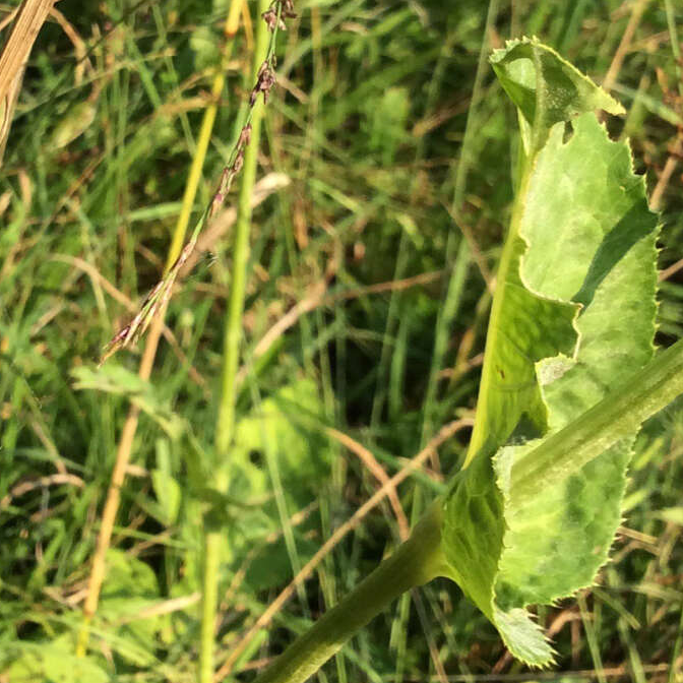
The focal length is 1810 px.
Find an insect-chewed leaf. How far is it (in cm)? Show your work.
Pixel: (556, 352)
Edges: (524, 658), (580, 77)
Apparent span = √((580 - 524)² + (658 - 77)²) = 584 px
True span ≈ 6.6 cm
Distance from the camera = focal length · true span / apparent span = 1810 · 6.6 / 584 = 20.5 cm
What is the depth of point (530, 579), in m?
0.203
